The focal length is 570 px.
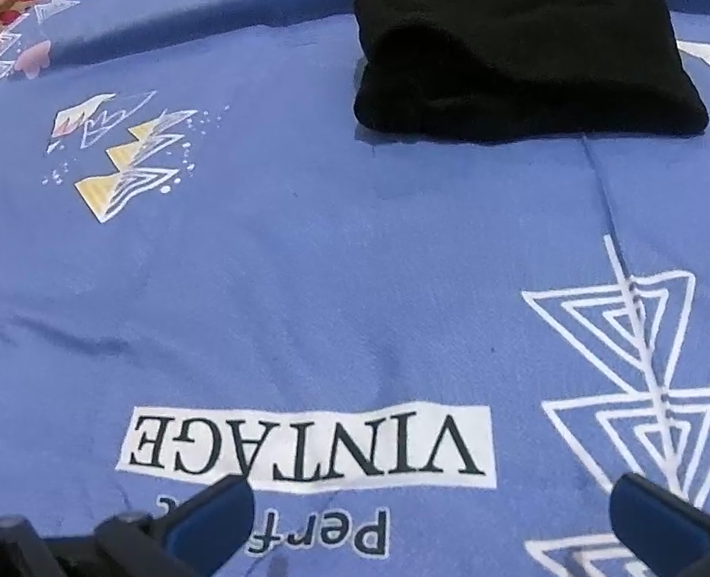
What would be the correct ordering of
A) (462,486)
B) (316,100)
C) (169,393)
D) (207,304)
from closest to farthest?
(462,486) < (169,393) < (207,304) < (316,100)

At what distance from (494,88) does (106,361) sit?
0.261 metres

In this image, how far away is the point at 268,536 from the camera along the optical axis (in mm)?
198

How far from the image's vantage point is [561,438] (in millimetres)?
198

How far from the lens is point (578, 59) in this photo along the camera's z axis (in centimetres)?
30.8

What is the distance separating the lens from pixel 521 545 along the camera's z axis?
174 millimetres

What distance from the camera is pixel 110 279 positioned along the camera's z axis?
30.9 centimetres

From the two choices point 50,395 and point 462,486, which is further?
point 50,395

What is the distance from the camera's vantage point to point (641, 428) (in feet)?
0.631

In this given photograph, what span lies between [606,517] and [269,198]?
0.250 m

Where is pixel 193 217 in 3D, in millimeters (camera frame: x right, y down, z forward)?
(-98, -44, 333)

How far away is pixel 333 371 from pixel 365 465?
4.8 cm

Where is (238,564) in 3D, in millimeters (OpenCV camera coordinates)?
(-47, 100, 191)

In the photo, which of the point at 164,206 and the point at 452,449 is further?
the point at 164,206

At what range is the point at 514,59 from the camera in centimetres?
31.1

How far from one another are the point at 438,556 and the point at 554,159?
0.234m

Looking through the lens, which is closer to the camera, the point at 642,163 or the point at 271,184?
the point at 642,163

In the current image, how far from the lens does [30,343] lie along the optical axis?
28.8 centimetres

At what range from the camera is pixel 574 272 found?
9.96 inches

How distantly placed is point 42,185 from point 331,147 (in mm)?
248

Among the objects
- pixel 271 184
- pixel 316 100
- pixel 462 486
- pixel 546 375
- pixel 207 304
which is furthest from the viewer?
pixel 316 100

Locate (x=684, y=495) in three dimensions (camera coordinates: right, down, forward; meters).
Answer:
(0.117, 0.073, 0.169)

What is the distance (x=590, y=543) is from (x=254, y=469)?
0.133m
